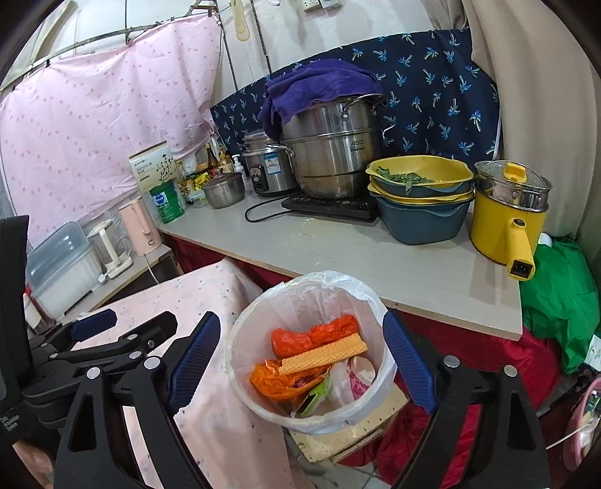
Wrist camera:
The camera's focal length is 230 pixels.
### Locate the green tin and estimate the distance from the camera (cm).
[167, 201], 92.9 centimeters

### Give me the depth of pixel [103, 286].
71.2 centimeters

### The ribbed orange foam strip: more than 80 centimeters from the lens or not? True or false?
false

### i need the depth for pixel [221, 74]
105.8 centimeters

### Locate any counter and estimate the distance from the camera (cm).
[376, 259], 42.5 centimeters

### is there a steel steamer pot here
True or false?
true

